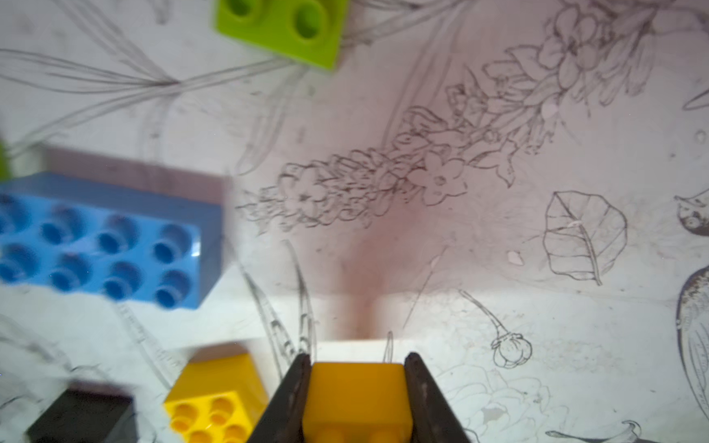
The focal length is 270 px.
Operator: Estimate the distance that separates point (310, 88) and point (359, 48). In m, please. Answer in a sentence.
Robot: The vector from point (310, 88) to point (359, 48) has a length of 0.020 m.
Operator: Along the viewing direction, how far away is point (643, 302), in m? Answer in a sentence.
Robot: The scene depth at point (643, 302) is 0.126 m.
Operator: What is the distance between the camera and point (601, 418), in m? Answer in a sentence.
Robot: The camera is separated from point (601, 418) by 0.154 m.
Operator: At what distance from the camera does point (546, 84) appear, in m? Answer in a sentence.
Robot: Point (546, 84) lies at roughly 0.092 m from the camera.
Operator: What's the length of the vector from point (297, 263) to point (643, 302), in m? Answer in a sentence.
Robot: The segment joining point (297, 263) and point (643, 302) has a length of 0.158 m.
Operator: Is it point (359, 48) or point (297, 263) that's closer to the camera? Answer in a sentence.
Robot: From the camera's viewpoint, the closer of point (359, 48) and point (297, 263) is point (359, 48).
